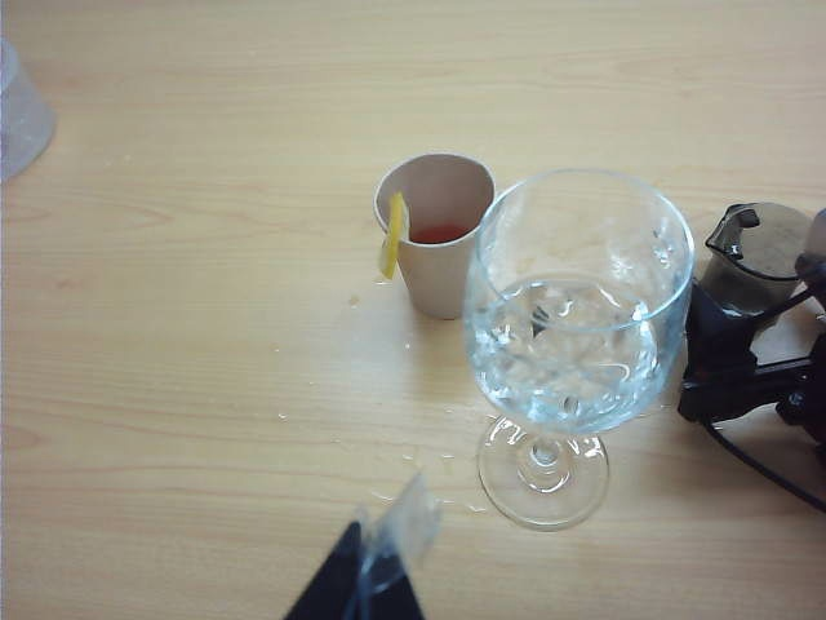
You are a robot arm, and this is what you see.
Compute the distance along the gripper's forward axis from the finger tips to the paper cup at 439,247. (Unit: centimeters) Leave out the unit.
23.7
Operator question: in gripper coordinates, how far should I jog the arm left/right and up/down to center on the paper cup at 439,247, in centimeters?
right by 1.6, then down by 4.7
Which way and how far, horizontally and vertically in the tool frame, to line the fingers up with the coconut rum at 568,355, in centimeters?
right by 5.7, then down by 3.0
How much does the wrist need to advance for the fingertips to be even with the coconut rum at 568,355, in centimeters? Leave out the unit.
10.3
